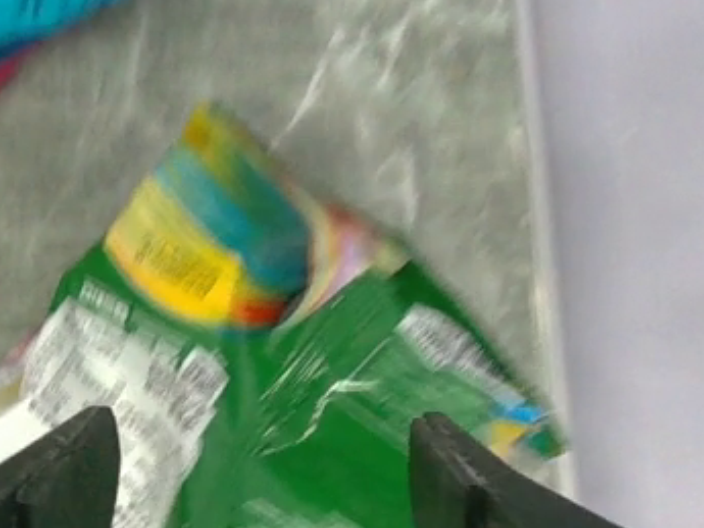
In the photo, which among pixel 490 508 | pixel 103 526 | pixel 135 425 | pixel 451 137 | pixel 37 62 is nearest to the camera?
pixel 490 508

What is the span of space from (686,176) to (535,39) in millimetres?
94

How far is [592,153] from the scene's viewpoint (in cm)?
37.4

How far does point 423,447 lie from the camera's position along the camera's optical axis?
0.129 meters

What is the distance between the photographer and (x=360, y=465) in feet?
0.626

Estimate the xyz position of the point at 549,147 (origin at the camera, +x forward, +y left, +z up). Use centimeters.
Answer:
(37.0, -8.8, 5.1)

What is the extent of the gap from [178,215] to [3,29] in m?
0.062

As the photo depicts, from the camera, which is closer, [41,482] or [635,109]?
[41,482]

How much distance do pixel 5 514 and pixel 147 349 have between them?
9.6cm

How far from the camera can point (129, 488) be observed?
0.598 feet

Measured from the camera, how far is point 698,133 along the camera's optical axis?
332 mm

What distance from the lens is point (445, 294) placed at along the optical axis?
21.5 centimetres

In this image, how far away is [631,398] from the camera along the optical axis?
348 millimetres

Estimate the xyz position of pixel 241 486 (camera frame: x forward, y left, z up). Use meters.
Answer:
(0.183, 0.026, -0.052)

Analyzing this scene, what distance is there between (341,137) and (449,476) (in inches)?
8.26

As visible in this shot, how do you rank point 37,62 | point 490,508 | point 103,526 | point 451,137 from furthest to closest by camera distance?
point 451,137, point 37,62, point 103,526, point 490,508

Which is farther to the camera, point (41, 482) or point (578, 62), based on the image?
point (578, 62)

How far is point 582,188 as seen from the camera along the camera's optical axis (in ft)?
1.220

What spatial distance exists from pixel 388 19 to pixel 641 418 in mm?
195

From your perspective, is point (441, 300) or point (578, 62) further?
point (578, 62)

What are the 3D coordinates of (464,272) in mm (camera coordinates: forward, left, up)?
(319, -43, -4)

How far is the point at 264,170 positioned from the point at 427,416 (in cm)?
9.0

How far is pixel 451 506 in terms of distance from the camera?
0.350 ft
